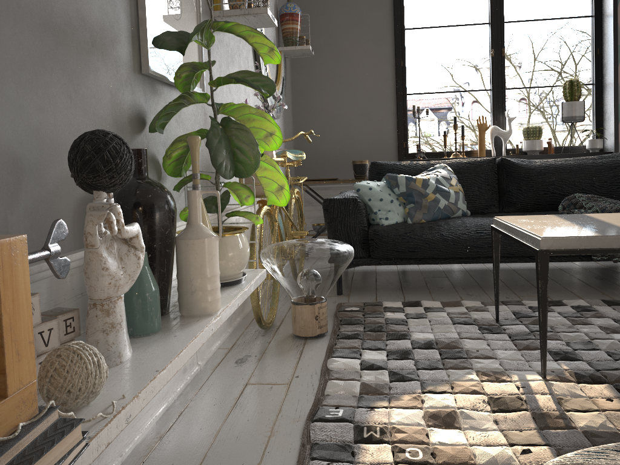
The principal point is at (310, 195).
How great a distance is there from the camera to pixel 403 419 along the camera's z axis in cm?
157

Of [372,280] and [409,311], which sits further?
[372,280]

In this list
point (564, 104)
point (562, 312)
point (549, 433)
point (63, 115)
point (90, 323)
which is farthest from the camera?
point (564, 104)

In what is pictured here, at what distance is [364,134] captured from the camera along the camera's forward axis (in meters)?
4.76

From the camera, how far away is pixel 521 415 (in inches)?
62.1

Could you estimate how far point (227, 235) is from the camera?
5.73 ft

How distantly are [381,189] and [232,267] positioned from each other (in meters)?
1.75

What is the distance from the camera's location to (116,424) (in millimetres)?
858

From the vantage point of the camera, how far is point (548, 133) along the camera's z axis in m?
34.0

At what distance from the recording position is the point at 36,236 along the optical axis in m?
1.16

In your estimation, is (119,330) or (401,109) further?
(401,109)

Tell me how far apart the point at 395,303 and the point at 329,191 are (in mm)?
2062

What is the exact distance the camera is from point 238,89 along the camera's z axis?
2.95 m

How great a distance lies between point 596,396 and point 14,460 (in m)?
1.67

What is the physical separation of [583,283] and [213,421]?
2519mm

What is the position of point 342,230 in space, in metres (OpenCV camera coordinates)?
(0.19, 0.20, 3.16)

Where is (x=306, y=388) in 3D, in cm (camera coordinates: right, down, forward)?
(-1, 68, 188)

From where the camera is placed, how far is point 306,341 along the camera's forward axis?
7.83 ft

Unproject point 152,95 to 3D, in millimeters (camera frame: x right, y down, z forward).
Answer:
(-527, -336, 1790)

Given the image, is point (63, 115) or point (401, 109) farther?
point (401, 109)

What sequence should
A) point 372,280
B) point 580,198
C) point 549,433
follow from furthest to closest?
point 372,280
point 580,198
point 549,433

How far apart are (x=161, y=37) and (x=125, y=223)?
0.59m

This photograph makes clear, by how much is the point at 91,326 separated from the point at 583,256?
2.75 m
